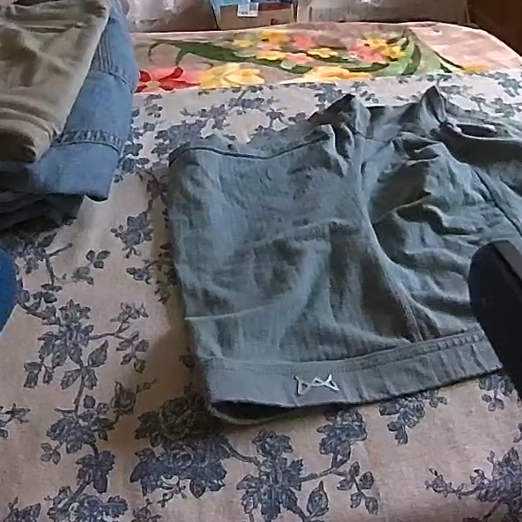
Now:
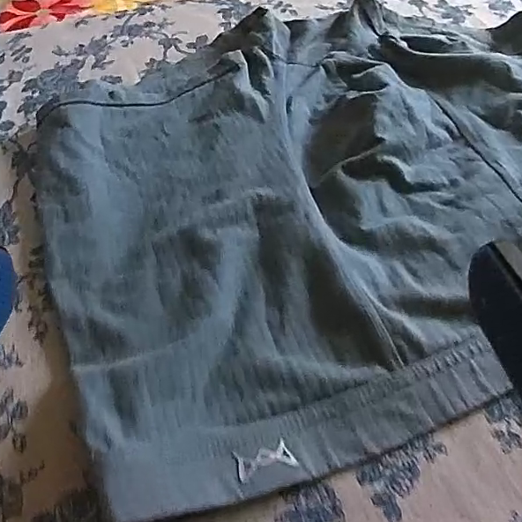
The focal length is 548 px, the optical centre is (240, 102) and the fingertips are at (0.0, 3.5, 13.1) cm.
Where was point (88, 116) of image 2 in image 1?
[211, 160]
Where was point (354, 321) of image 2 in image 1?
[391, 308]
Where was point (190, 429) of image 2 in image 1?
[268, 359]
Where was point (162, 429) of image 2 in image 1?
[249, 355]
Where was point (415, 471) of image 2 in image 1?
[422, 412]
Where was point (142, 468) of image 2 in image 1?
[234, 372]
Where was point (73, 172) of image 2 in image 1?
[198, 196]
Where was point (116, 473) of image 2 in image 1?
[216, 371]
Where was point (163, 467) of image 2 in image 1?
[248, 375]
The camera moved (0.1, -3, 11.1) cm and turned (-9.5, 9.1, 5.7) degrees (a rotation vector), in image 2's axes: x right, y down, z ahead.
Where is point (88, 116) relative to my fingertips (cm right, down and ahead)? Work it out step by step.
Match in image 1: (211, 160)
Lens distortion: small
With the camera's turn undone = (211, 160) rotated by (9.5, -9.1, -5.7) degrees = (124, 76)
Disparity in y = 76 - 116 = -40 px
Pixels from centre = 76 - 102 = -26 px
Depth = (focal length * move down - pixels from centre * move ahead) / disparity = (548 * (-3) - (-26) * 11.1) / (-40) = (-1644 - (-288.6)) / (-40) = -1355.4 / (-40) = 33.9 cm
Right of the camera: about -9.6 cm
Down from the camera: about 0.9 cm
Offset = (right, down, depth) - fingertips = (-9.6, 0.9, 33.9) - (0.0, 3.5, 13.1) = (-9.6, -2.6, 20.8) cm
Between the fingers? no
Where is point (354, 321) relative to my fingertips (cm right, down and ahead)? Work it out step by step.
Match in image 1: (391, 308)
Lens distortion: significant, but it mostly cancels in the depth
With the camera's turn undone = (391, 308) rotated by (9.5, -9.1, -5.7) degrees = (310, 194)
Disparity in y = 194 - 321 = -127 px
Pixels from centre = 194 - 102 = 92 px
Depth = (focal length * move down - pixels from centre * move ahead) / disparity = (548 * (-3) - 92 * 11.1) / (-127) = (-1644 - 1021.2) / (-127) = -2665.2 / (-127) = 21.0 cm
Right of the camera: about 4.7 cm
Down from the camera: about 9.0 cm
Offset = (right, down, depth) - fingertips = (4.7, 9.0, 21.0) - (0.0, 3.5, 13.1) = (4.7, 5.5, 7.9) cm
Between the fingers? no
